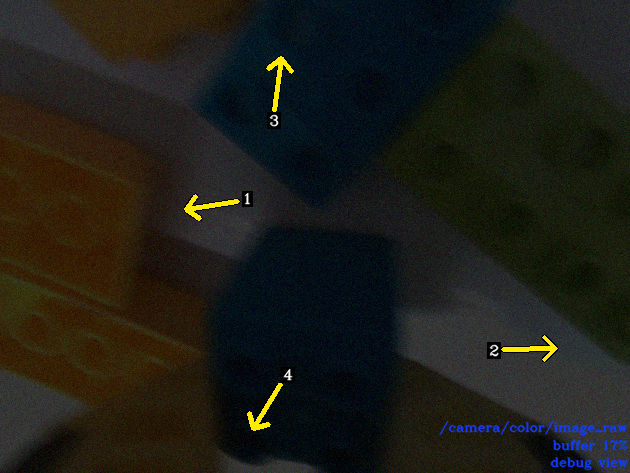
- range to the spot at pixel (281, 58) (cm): 7.7
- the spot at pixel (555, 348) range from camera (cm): 11.0
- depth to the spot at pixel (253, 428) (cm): 7.9
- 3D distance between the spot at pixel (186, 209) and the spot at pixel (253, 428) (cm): 5.7
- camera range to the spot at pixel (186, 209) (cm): 11.2
